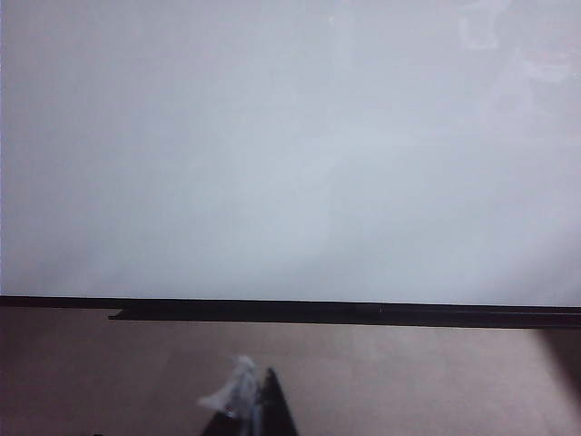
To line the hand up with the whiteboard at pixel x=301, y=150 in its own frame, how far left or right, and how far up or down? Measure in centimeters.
Go 1.0 cm right and 7.2 cm down.
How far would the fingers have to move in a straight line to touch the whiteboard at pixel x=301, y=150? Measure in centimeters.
I'd put it at 37.1 cm.
